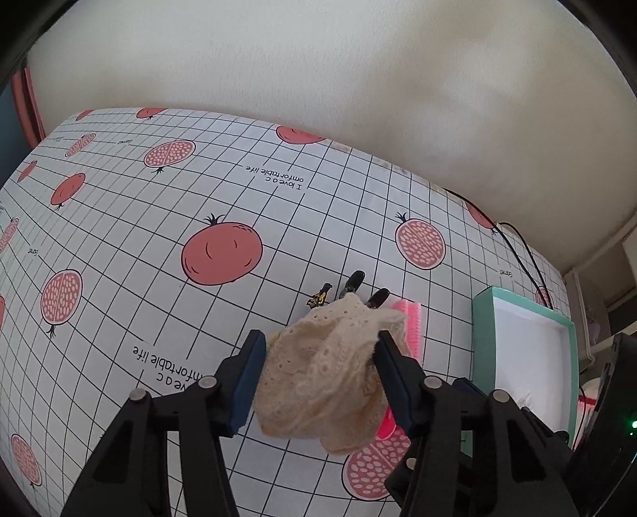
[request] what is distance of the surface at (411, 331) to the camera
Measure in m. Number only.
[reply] 0.169
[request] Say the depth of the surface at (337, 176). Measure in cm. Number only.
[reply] 26.8
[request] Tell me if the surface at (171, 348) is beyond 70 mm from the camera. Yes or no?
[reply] Yes
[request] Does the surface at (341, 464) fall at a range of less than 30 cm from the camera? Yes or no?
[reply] Yes
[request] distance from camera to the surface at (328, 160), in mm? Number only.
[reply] 280
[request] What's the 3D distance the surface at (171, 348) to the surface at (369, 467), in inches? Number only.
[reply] 6.7
